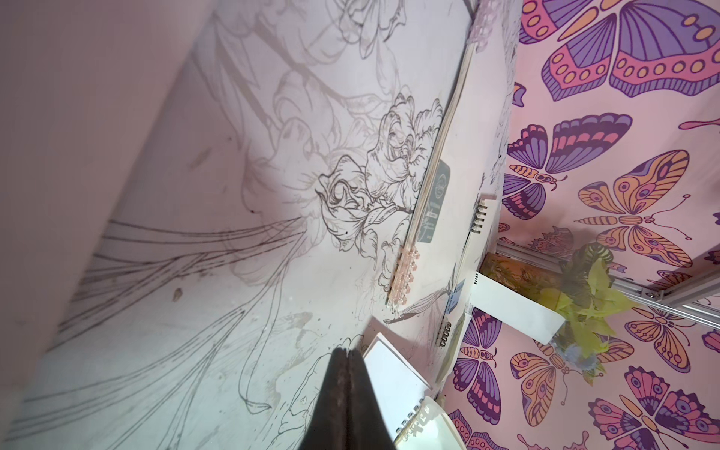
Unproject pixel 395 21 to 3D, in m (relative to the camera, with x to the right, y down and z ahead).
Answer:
(0.024, -0.094, 0.127)

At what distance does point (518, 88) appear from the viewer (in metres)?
0.407

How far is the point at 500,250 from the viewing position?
0.864 meters

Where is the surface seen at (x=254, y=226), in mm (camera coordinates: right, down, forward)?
(-35, 2, 96)

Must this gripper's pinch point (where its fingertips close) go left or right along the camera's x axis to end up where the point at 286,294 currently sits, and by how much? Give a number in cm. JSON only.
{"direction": "left", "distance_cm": 2.9}

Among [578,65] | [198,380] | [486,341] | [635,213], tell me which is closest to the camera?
[198,380]

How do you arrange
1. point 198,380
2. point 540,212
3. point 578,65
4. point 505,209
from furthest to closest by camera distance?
point 505,209 → point 540,212 → point 578,65 → point 198,380

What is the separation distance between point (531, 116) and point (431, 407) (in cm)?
45.7

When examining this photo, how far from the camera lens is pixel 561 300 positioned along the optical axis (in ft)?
1.780

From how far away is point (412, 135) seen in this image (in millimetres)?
173

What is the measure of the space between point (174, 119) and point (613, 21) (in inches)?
18.32

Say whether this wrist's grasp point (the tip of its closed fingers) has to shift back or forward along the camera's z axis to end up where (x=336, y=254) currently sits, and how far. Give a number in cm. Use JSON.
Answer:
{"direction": "forward", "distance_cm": 4.6}

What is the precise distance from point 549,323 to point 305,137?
2.283 ft

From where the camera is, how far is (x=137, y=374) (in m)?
0.078

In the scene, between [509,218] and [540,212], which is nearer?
[540,212]

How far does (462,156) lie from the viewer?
0.836 feet

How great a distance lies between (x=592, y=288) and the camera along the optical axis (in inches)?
18.48

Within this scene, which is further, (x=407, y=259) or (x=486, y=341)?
(x=486, y=341)

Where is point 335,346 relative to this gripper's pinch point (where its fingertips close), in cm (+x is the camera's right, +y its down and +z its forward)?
(-0.9, 2.9, 7.4)

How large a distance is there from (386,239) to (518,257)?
0.841 metres

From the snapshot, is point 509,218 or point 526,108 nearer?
point 526,108

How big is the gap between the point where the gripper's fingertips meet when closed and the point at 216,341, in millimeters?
51

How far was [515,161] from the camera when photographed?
0.538 m

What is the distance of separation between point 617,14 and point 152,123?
0.468 m

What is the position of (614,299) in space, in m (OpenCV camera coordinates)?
(0.527, 0.146, 0.497)

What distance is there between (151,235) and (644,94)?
548mm

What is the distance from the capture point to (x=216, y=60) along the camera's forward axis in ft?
0.234
